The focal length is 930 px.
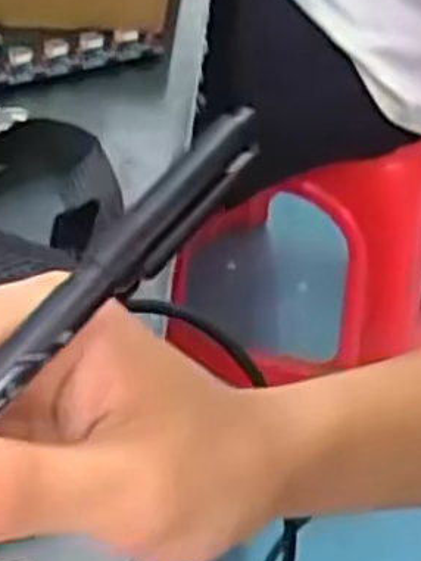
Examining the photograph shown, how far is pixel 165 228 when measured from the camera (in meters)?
0.194

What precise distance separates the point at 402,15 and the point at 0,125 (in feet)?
1.607

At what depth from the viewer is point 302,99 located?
2.793ft

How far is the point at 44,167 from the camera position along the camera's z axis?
46.6 cm

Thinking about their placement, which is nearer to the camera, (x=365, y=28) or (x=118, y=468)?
(x=118, y=468)

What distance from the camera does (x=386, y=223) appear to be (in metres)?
1.040

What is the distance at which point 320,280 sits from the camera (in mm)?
1575

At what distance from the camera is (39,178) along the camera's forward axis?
0.467 metres

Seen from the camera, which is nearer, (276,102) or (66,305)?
(66,305)

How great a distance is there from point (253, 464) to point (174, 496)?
37mm

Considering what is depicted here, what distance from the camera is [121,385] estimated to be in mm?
208

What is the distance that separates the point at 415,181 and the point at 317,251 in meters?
0.544

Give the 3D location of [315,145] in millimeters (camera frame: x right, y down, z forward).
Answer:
(98, -128, 891)

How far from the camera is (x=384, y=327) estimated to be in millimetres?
1101

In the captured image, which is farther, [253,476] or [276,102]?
[276,102]

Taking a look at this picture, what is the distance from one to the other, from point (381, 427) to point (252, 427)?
0.058m

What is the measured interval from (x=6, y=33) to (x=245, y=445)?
0.393m

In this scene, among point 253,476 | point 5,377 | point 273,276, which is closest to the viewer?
point 5,377

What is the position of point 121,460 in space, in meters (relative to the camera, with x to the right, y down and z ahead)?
(-0.019, 0.038, 0.193)

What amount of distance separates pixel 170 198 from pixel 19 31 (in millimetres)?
394

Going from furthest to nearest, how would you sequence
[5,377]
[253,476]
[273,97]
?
[273,97] > [253,476] > [5,377]

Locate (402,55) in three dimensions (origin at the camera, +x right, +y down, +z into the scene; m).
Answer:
(0.171, -0.202, 0.854)

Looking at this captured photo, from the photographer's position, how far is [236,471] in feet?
0.738
